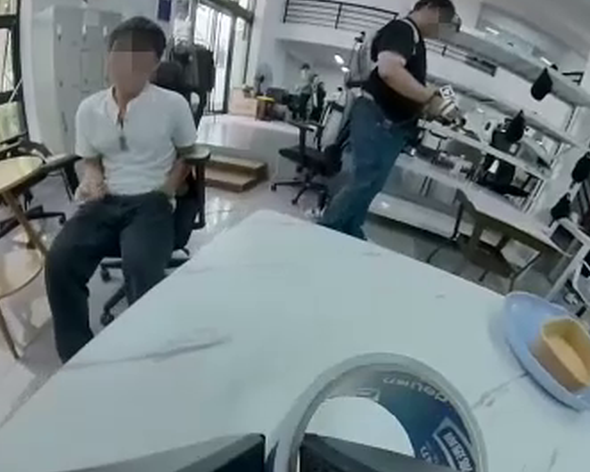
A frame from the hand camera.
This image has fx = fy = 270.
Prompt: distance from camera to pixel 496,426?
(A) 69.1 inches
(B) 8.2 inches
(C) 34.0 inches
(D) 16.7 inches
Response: (B) 8.2 inches

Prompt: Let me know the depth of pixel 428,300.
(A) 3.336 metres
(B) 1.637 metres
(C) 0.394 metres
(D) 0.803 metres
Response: (C) 0.394 metres

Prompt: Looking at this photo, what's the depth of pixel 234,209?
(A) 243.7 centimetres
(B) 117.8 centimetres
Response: (A) 243.7 centimetres

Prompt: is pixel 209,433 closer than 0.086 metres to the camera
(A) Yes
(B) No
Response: (B) No

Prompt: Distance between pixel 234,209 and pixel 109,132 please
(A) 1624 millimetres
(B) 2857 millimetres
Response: (A) 1624 millimetres

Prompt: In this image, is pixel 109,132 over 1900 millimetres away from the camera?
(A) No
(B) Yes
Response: (A) No

